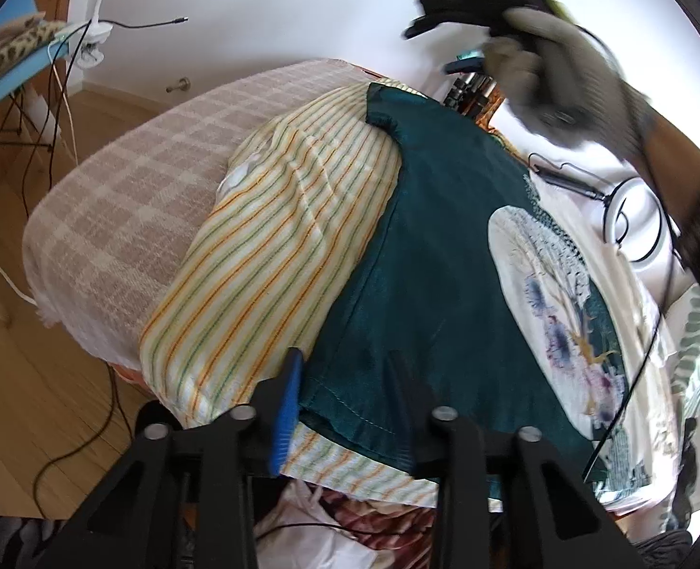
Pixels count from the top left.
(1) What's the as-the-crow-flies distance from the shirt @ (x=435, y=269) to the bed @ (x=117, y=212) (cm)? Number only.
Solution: 19.5
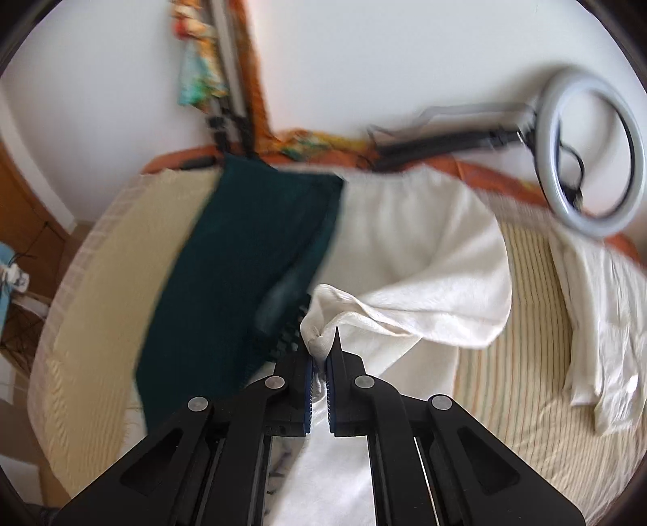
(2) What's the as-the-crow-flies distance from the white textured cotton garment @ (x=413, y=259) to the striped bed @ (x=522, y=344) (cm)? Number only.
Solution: 12.9
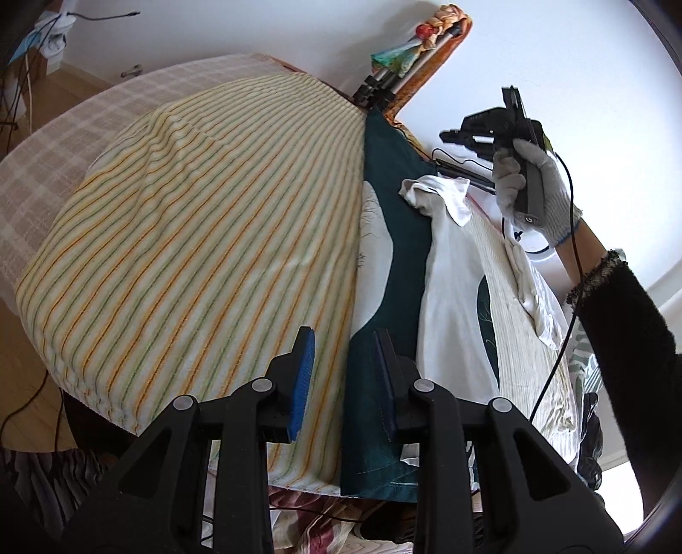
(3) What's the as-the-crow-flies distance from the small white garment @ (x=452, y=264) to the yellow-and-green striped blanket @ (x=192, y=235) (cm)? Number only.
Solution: 27.8
